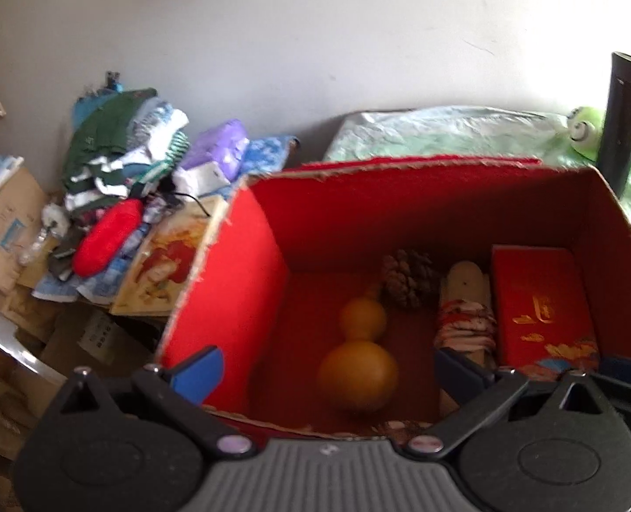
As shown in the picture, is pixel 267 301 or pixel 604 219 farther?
pixel 267 301

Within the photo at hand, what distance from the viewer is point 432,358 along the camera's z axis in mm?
240

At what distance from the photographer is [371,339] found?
0.797 ft

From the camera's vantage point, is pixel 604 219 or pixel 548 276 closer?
pixel 604 219

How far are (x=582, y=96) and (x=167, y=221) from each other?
0.785 m

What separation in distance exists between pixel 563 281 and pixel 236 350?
27.2 centimetres

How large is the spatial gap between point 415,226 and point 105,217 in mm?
501

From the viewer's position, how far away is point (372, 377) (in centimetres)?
20.4

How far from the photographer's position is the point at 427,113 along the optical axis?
0.517 metres

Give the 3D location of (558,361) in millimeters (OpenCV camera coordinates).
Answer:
(169, 72, 173)

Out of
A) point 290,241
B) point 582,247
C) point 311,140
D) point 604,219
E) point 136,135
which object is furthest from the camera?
point 311,140

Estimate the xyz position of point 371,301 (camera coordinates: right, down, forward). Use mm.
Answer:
(45, 37, 262)

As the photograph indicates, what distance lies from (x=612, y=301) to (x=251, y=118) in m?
0.717

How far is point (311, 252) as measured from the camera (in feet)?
1.042

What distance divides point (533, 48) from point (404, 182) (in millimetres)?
468

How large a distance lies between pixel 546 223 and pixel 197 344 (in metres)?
0.283

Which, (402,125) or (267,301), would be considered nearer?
(267,301)

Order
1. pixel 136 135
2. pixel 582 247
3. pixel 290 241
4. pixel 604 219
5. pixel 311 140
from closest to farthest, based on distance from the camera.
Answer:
pixel 604 219 → pixel 582 247 → pixel 290 241 → pixel 136 135 → pixel 311 140

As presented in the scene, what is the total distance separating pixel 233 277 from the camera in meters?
0.241

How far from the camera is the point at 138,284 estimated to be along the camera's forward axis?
0.417 m

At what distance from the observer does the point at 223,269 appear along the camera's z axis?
0.748ft

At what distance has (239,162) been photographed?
0.568m

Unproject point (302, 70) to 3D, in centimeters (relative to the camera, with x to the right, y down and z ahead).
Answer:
(-2.9, -36.5, 57.0)
